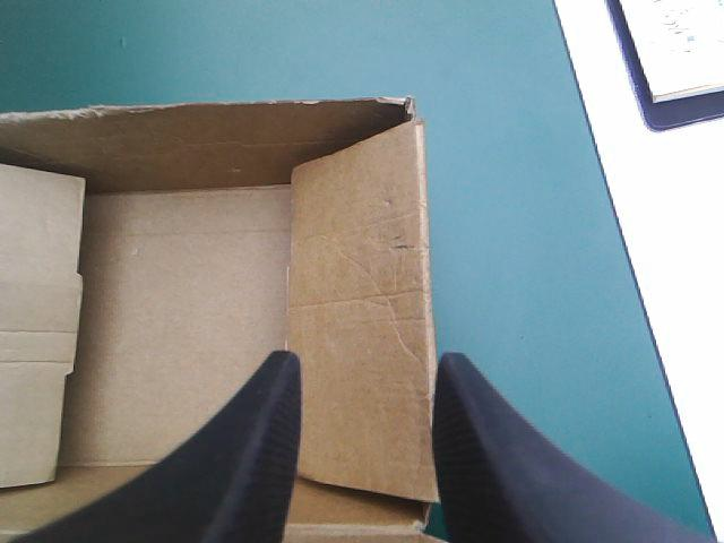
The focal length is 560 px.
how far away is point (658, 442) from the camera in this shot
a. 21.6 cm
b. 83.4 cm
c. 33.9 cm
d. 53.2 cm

c

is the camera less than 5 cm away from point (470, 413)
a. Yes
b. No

b

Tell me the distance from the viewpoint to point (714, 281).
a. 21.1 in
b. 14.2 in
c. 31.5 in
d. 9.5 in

b

